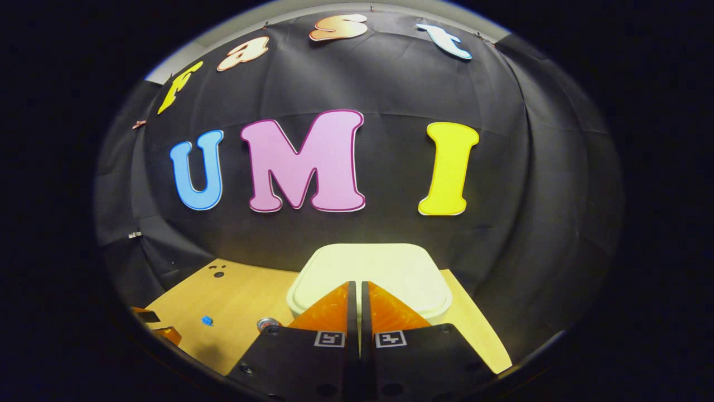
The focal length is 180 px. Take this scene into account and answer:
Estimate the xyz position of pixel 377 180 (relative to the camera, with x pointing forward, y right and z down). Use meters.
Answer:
(0.459, 0.055, -0.080)

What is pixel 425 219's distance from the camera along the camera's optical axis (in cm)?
50.0

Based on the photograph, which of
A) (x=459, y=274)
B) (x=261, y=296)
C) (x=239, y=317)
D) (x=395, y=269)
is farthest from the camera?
(x=459, y=274)

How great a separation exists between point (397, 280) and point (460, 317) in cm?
34.1

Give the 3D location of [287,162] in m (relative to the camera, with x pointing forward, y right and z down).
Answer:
(0.440, -0.183, -0.133)

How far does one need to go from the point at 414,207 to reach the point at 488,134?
0.353 meters

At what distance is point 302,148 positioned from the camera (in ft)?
1.398

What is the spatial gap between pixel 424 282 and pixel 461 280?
571 mm

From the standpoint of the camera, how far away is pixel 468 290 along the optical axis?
605mm

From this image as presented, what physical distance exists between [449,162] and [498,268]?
1.740ft

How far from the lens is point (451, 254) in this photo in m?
0.549

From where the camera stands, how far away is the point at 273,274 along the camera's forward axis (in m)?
0.632

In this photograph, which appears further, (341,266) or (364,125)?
(364,125)

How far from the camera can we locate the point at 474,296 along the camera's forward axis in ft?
1.977

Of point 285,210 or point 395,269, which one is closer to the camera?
point 395,269

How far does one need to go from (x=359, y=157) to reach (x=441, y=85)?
1.131 feet

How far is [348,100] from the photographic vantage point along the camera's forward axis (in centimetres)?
38.1

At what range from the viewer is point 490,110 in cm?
35.3

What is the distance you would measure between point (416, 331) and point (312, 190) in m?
0.450

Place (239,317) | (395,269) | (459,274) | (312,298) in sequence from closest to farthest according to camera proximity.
(312,298)
(395,269)
(239,317)
(459,274)

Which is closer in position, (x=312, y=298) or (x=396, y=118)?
(x=312, y=298)

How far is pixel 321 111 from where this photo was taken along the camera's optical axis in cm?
39.3

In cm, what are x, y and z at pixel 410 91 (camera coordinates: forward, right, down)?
(36.4, 14.0, -34.2)
